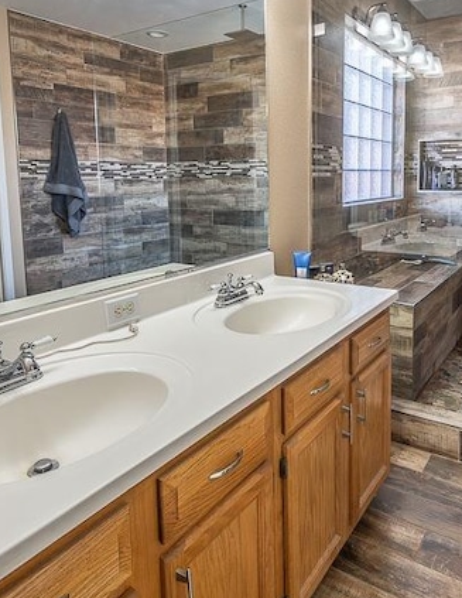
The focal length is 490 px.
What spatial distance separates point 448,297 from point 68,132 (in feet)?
7.75

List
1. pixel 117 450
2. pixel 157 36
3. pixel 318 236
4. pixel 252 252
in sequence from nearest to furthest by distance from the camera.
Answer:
pixel 117 450
pixel 157 36
pixel 252 252
pixel 318 236

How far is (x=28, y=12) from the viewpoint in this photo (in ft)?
3.96

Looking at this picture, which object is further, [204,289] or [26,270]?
[204,289]

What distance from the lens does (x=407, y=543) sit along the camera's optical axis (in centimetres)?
175

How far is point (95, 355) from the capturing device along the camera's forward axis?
1.27 metres

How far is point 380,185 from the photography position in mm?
3043

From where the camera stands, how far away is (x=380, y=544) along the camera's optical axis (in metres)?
1.76

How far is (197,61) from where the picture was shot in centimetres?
167

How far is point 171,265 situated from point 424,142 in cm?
229

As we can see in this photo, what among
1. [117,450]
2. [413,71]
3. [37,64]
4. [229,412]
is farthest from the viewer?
[413,71]

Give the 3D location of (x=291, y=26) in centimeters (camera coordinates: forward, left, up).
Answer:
(210, -28, 124)

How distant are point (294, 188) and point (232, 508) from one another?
1530 mm

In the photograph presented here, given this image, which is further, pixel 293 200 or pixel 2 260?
pixel 293 200

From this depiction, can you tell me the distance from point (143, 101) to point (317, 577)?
1.47 metres

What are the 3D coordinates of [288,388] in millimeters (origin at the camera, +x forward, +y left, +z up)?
(1214, -148, -208)

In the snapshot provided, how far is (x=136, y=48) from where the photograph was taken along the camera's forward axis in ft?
4.83

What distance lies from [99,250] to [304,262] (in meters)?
0.99

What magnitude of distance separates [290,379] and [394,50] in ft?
8.47

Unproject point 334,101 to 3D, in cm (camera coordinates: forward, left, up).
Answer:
(250, -56, 107)

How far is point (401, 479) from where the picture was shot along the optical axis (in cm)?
208

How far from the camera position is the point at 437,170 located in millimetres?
3152

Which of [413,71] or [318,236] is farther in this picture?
[413,71]
